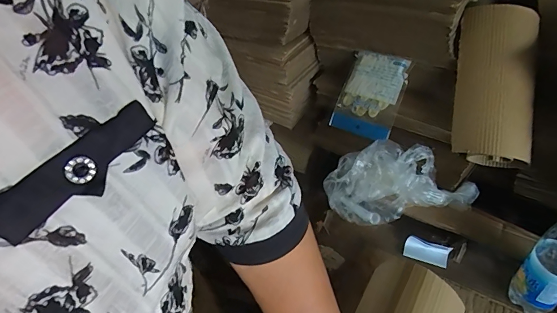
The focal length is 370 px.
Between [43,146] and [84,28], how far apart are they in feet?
0.177

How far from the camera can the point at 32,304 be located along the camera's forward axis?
172mm

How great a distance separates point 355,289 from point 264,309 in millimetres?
362

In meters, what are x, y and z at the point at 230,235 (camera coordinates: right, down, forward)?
(-0.042, 0.070, 0.341)

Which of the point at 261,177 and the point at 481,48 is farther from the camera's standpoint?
the point at 481,48

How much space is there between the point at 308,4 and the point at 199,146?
2.300 feet

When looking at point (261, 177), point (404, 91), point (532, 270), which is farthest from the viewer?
point (404, 91)

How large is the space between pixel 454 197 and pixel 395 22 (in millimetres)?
357

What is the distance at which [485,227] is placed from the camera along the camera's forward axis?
2.176ft

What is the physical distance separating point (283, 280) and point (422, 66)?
541 millimetres

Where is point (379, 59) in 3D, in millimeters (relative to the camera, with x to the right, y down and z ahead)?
(210, -200, 753)

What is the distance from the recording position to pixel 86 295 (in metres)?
0.190

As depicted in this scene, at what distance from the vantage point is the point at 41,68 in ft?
0.540

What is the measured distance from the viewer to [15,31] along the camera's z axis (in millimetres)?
157

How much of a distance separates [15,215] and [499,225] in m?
0.713

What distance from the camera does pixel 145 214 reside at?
0.201 m

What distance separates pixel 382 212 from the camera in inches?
27.92

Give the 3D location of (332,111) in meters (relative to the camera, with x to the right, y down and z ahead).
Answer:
(0.122, -0.100, 0.815)

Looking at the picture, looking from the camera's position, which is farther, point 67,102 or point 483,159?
point 483,159

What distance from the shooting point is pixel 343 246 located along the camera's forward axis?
0.724 metres

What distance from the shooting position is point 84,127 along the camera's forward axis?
175 mm

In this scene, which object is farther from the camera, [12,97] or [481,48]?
[481,48]

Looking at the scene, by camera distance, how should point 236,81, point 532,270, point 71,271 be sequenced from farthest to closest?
point 532,270, point 236,81, point 71,271
